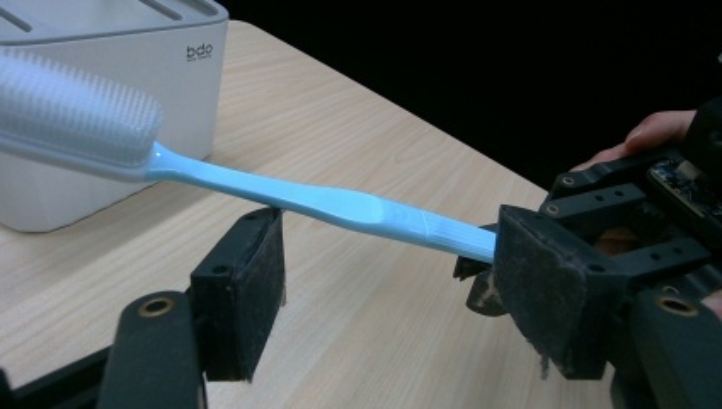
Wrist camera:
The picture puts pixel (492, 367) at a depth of 0.240 meters.
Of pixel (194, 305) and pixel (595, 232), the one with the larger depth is pixel (595, 232).
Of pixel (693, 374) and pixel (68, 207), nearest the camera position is pixel (693, 374).
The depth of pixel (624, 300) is 0.066 meters.
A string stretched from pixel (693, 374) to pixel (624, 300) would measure 0.018 meters.
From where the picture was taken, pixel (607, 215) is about 0.162 meters away.
